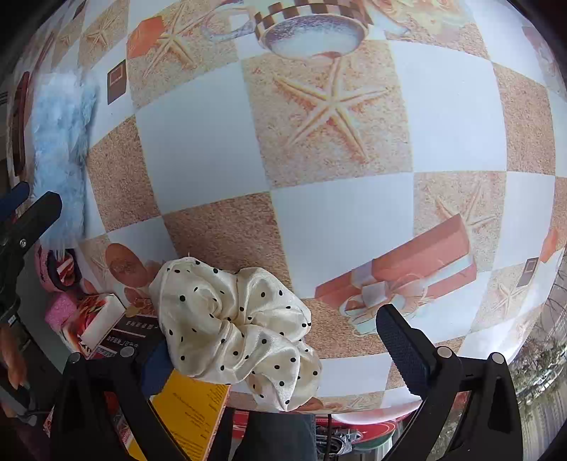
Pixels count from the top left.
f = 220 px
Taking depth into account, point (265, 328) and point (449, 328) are 13.5 cm apart.
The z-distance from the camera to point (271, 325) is 10.1 cm.
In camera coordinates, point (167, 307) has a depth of 8.4 cm.
